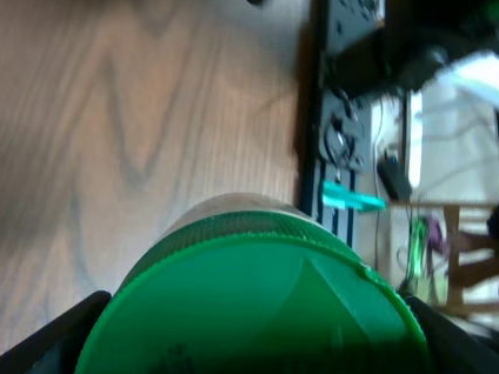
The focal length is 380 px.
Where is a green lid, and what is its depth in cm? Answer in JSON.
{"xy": [251, 307], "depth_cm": 7.3}
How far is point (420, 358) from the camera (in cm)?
7.2
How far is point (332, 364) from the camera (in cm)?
7.5
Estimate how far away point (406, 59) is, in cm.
29.9
